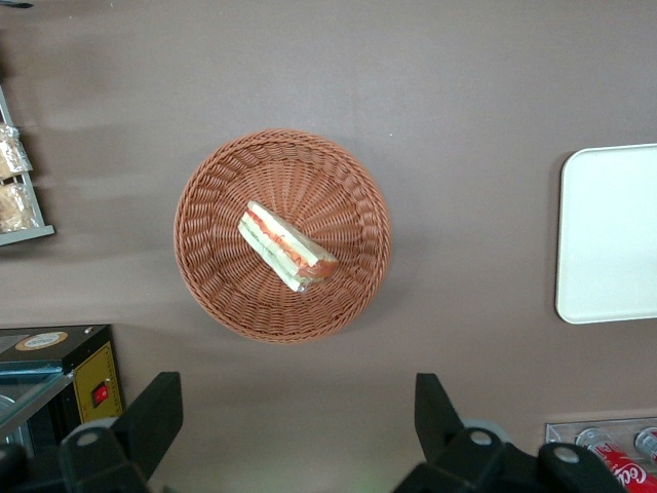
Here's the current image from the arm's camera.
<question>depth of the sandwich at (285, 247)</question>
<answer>496 mm, roughly.</answer>
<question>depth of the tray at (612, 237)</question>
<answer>594 mm, roughly.</answer>
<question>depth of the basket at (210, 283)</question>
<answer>571 mm, roughly.</answer>
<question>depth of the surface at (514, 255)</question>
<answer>599 mm, roughly.</answer>
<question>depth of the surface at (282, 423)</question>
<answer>655 mm, roughly.</answer>
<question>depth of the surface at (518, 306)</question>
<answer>617 mm, roughly.</answer>
